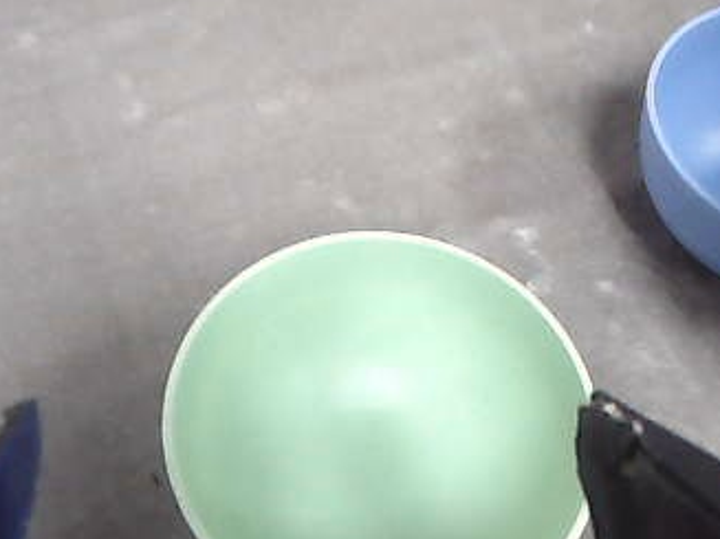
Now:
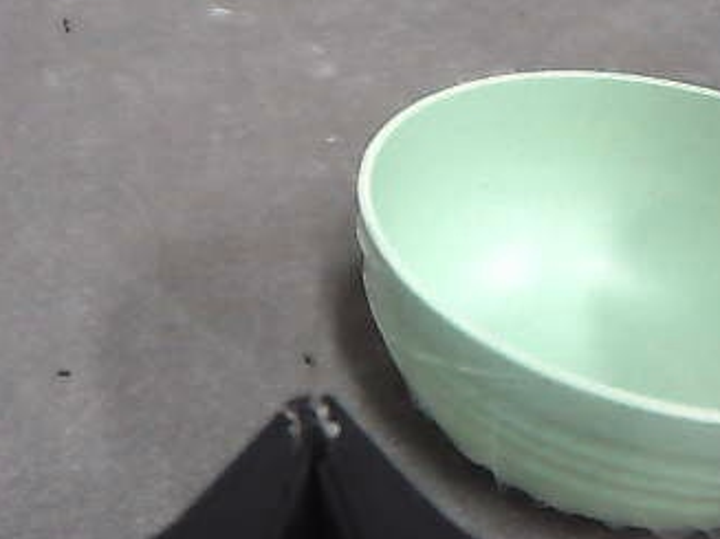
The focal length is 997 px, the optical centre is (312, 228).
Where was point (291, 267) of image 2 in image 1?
[132, 378]
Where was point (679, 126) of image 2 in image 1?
[413, 264]
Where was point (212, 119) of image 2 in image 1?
[42, 205]
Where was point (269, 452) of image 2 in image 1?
on the gripper
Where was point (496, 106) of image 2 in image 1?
[268, 279]
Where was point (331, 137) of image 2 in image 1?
[149, 208]
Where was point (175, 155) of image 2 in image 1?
[16, 260]
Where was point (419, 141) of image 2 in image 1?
[208, 341]
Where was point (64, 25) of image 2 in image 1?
out of view
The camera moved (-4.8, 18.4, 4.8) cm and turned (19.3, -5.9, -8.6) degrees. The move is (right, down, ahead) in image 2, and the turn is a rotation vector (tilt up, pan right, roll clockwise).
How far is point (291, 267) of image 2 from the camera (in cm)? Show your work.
Same point in image 1: (132, 378)
Lens distortion: small
With the camera's turn undone = (132, 378) rotated by (-19.3, 5.9, 8.6) degrees = (174, 723)
Parallax in y = 723 - 267 = 456 px
Pixels from centre = 723 - 228 = 495 px
Depth = (focal length × move down - pixels from centre × move ahead) / parallax = (997 × 18.4 - 495 × 4.8) / 456 = (18344.8 - 2376) / 456 = 15968.8 / 456 = 35.0 cm
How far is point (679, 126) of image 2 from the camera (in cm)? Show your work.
Same point in image 1: (413, 264)
Lens distortion: small
With the camera's turn undone = (413, 264) rotated by (-19.3, 5.9, 8.6) degrees = (497, 646)
Parallax in y = 646 - 126 = 520 px
Pixels from centre = 646 - 228 = 418 px
Depth = (focal length × move down - pixels from centre × move ahead) / parallax = (997 × 18.4 - 418 × 4.8) / 520 = (18344.8 - 2006.4) / 520 = 16338.4 / 520 = 31.4 cm
